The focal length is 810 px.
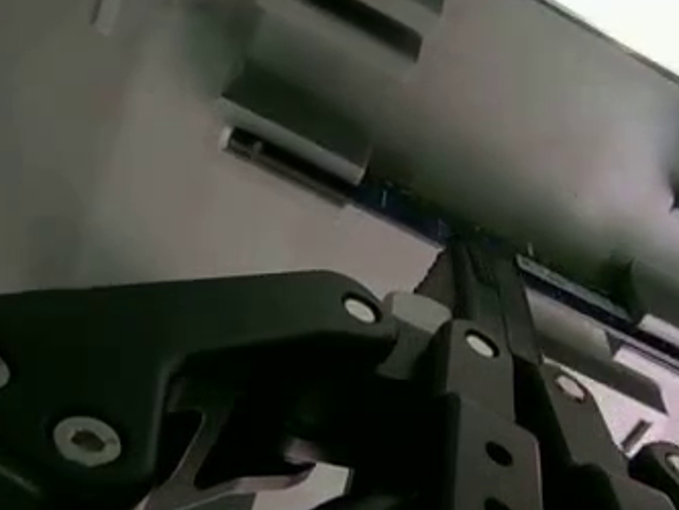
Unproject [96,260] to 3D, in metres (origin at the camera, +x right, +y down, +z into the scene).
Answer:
(-0.066, 0.002, 0.227)

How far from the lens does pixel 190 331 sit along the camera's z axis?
0.324 feet

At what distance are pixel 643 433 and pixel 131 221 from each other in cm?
15.1

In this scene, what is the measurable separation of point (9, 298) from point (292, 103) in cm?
11.4

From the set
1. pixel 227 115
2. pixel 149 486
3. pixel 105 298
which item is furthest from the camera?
pixel 227 115

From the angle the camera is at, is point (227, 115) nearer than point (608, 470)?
No

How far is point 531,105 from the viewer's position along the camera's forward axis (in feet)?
0.637

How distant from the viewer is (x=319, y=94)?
199 millimetres

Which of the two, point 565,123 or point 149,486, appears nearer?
point 149,486

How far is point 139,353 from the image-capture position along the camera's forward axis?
92 mm

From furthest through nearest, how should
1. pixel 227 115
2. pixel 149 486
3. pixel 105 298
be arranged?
pixel 227 115 → pixel 105 298 → pixel 149 486

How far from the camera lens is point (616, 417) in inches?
8.54

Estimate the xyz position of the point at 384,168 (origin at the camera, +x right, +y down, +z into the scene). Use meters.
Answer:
(0.012, -0.021, 0.205)

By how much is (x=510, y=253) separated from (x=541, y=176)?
2.1cm

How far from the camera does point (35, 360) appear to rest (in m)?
0.084

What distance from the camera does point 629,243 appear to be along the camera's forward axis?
0.205 m

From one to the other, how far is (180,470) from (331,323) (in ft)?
0.092

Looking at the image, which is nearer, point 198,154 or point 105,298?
point 105,298

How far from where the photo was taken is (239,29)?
196mm

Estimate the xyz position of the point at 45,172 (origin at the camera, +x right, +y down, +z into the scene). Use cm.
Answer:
(-7.5, -2.1, 21.8)

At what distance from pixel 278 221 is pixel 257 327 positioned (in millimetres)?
111

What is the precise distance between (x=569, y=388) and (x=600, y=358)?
0.324ft

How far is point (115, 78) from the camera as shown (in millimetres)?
204
